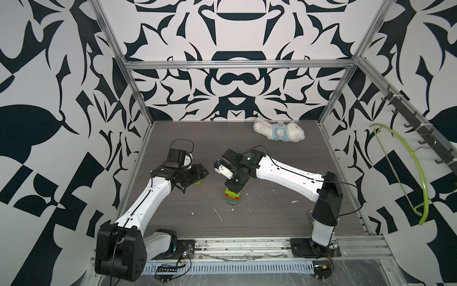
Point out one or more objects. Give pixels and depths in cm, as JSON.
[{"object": "green plastic hanger", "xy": [376, 130], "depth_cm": 80.1}, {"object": "white plush toy", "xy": [291, 132], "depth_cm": 105.4}]
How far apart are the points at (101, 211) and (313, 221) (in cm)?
93.8
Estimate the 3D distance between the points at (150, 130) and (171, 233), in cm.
76.8
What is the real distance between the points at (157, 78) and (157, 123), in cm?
33.4
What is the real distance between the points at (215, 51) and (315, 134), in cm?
82.7
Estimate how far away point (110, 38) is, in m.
0.828
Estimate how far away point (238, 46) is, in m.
0.891
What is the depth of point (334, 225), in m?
0.481
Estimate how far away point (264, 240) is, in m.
0.788
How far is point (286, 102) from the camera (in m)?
1.180
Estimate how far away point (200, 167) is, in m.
0.758
